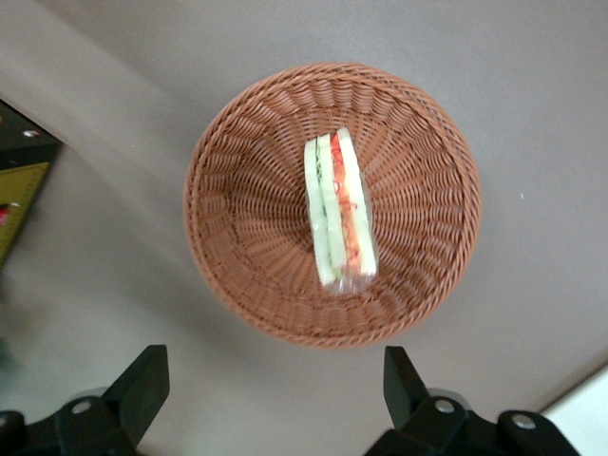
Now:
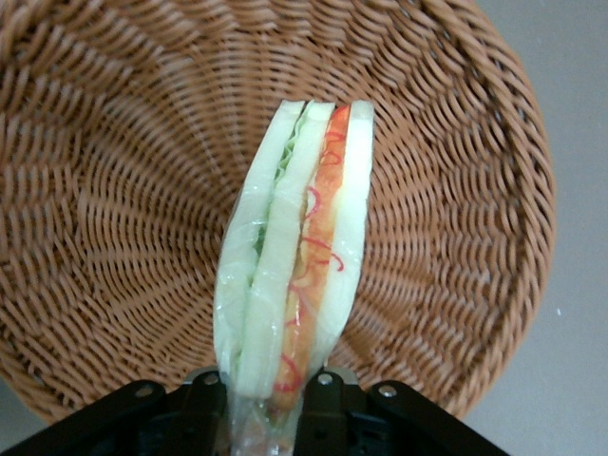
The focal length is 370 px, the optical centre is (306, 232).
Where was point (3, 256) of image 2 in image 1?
[217, 260]
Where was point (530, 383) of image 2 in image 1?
[522, 245]
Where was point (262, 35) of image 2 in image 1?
[294, 115]
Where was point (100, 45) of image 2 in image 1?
[227, 152]
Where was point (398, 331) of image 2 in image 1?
[421, 238]
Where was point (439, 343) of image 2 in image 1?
[443, 236]
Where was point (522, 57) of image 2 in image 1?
[436, 63]
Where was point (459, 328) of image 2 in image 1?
[449, 224]
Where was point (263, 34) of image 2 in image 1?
[295, 114]
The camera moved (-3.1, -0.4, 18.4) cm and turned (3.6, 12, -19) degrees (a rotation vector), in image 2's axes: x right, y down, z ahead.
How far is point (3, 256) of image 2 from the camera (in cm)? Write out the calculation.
Match in image 1: (217, 260)
Lens distortion: small
With the camera's turn undone = (217, 260) rotated by (-3.6, -12, 19) degrees = (121, 240)
Parallax in x = 121 − 3 = 118 px
Pixels from centre = 121 − 306 = -185 px
Depth = (focal length × move right − pixels from centre × move ahead) / parallax = (370 × (-3.1) − (-185) × 18.4) / 118 = (-1147 − (-3404)) / 118 = 2257 / 118 = 19.1 cm
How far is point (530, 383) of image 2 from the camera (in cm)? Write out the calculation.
Match in image 1: (522, 245)
Lens distortion: small
With the camera's turn undone = (522, 245) rotated by (-3.6, -12, 19) degrees = (413, 318)
Parallax in x = 413 − 530 = -117 px
Pixels from centre = 413 − 306 = 107 px
Depth = (focal length × move right − pixels from centre × move ahead) / parallax = (370 × (-3.1) − 107 × 18.4) / (-117) = (-1147 − 1968.8) / (-117) = -3115.8 / (-117) = 26.6 cm
